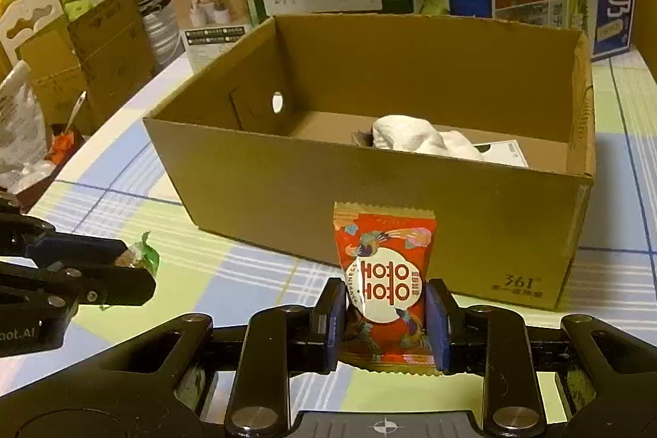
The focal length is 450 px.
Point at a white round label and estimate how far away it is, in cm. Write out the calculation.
Location: (384, 282)
Opposite edges: (358, 257), (406, 309)
Span in pixels = √((406 − 358)² + (309 − 257)²) = 71 px
Real span ≈ 2.3 cm
Distance = focal length × real span / span in pixels = 450 × 2.3 / 71 = 14.6 cm
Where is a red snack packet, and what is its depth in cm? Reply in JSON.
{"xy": [384, 247], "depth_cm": 15.0}
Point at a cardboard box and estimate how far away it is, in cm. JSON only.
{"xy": [258, 172], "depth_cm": 31.1}
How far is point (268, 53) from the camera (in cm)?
46.8
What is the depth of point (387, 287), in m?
0.141
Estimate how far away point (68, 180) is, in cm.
50.3
